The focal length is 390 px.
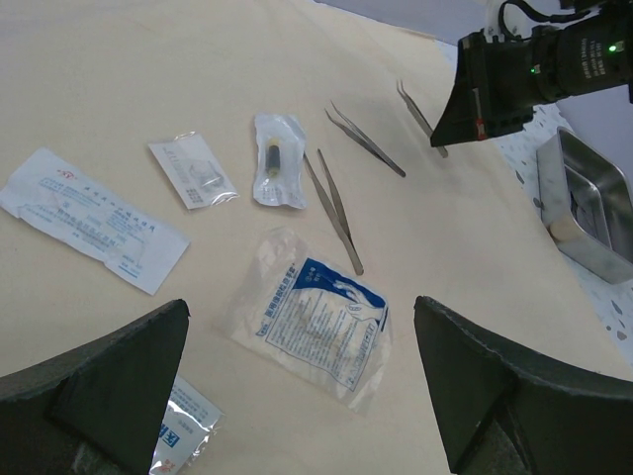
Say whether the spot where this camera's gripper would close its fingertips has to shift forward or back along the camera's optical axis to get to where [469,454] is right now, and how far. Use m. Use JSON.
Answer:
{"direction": "back", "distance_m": 0.050}

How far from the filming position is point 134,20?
366 millimetres

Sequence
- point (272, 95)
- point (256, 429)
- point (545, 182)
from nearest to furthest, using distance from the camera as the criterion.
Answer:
point (256, 429)
point (272, 95)
point (545, 182)

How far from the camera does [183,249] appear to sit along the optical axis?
0.904 feet

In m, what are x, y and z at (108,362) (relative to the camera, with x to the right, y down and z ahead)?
(-0.051, 0.029, 0.090)

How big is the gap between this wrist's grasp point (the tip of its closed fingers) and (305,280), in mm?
156

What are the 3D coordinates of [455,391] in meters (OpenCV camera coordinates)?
(0.037, 0.042, 0.107)

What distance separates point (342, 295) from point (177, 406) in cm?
14.1

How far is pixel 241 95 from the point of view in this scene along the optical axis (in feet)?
1.25

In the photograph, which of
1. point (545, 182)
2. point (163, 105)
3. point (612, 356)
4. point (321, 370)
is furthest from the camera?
point (545, 182)

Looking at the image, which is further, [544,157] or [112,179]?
[544,157]

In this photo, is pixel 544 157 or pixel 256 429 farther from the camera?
pixel 544 157

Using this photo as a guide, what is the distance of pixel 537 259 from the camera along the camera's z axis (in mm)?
472

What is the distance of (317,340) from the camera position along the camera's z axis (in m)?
0.28

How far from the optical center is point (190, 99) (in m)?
0.35

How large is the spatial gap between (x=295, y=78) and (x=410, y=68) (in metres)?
0.22

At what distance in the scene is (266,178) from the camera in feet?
1.11

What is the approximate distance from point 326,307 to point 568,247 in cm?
38.3

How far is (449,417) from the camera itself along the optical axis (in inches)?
4.40

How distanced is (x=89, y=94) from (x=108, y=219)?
0.397 ft

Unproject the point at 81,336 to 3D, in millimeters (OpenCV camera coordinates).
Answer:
(-141, 56, 223)

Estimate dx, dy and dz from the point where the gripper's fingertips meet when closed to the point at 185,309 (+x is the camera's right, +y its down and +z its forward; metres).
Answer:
(-0.045, 0.002, 0.000)

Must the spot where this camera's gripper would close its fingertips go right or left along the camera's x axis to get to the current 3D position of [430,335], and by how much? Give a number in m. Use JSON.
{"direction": "right", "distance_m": 0.044}

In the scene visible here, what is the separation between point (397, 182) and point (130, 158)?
0.866ft

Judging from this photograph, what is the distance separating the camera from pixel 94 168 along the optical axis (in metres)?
0.28

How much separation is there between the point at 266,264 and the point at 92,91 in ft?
0.65
